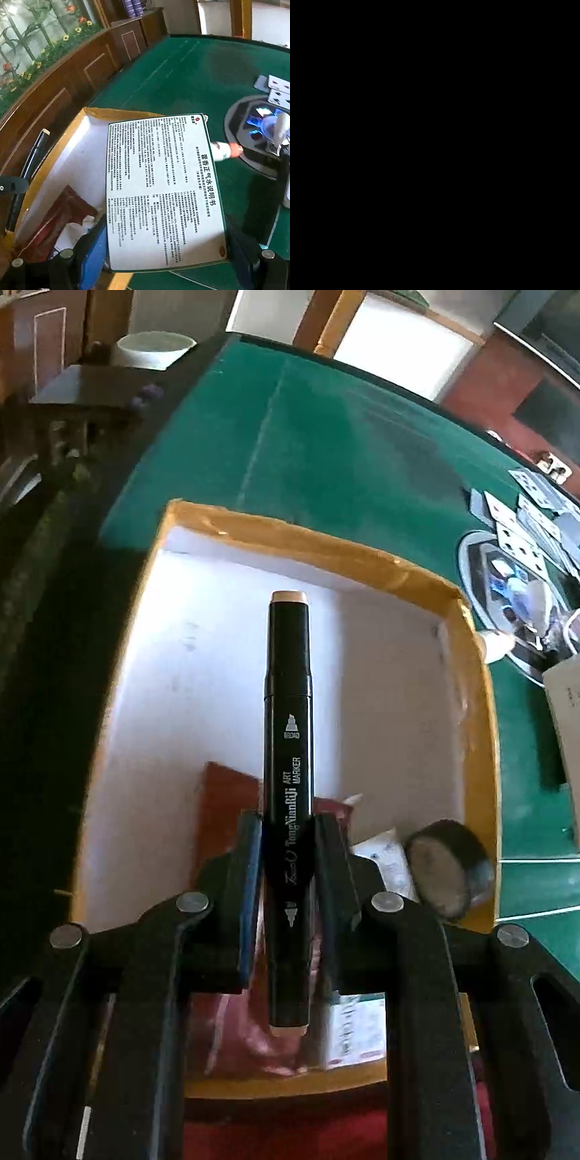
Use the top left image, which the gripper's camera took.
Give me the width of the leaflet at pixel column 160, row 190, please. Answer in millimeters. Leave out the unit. 67
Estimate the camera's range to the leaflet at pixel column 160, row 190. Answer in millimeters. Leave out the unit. 106
